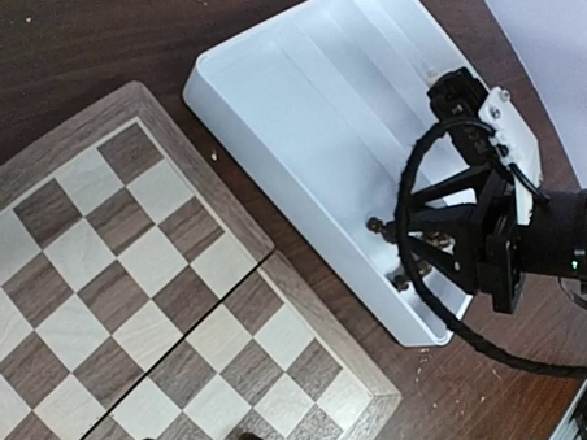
The camera is separated from pixel 287,51 by 14.0 inches.
Of pixel 194,238 and pixel 316,40, the one nearer the lens is pixel 194,238.
Comparing how far pixel 244,146 and pixel 378,46 are from the camera, the nearer is pixel 244,146.
